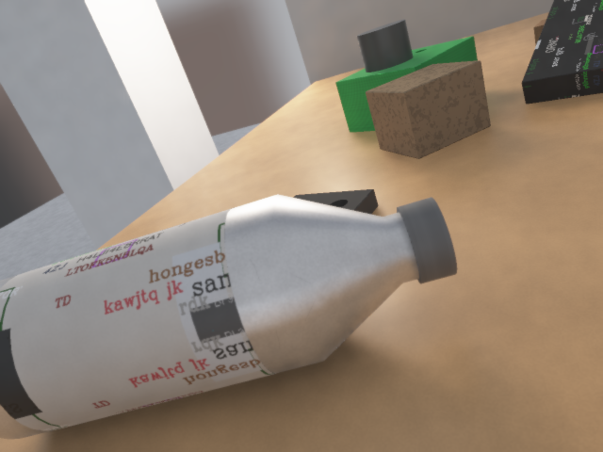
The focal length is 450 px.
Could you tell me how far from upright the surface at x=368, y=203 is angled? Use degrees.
1
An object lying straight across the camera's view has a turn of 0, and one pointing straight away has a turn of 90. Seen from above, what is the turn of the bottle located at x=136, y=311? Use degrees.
0
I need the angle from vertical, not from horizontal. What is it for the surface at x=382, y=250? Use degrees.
27
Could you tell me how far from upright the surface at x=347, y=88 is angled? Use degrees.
0
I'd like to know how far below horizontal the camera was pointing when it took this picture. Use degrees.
23
